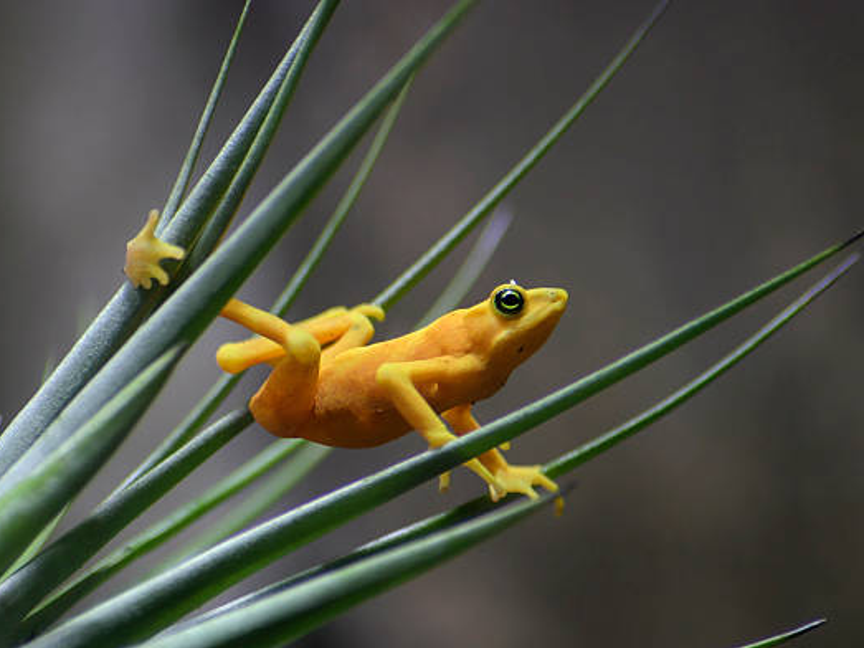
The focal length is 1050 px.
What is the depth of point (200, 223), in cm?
14.4
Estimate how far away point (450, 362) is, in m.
0.145
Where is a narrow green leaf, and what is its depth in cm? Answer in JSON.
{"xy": [349, 503], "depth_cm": 13.4}
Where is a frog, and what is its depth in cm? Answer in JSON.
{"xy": [382, 372], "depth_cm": 14.0}
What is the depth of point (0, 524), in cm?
11.2
